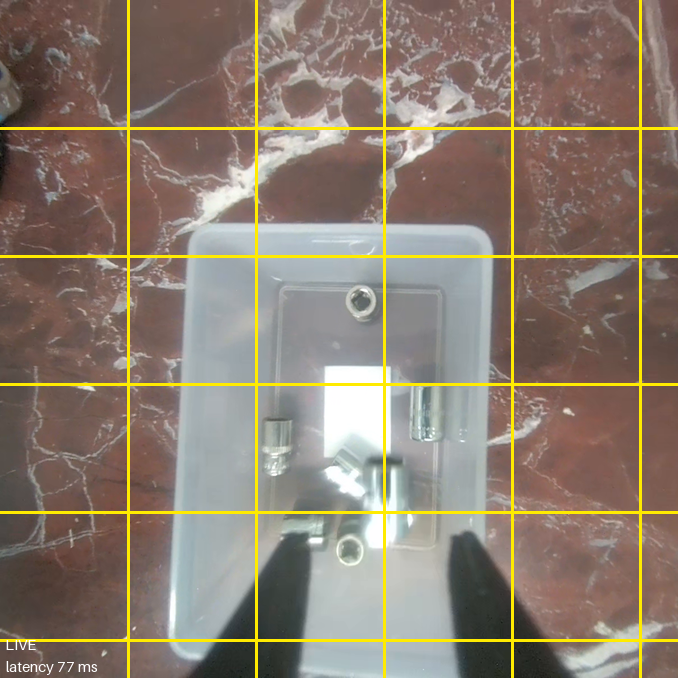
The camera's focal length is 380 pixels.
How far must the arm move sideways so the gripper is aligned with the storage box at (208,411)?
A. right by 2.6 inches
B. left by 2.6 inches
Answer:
B
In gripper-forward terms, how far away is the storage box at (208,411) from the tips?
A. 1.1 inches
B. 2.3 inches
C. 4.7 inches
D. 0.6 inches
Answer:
B
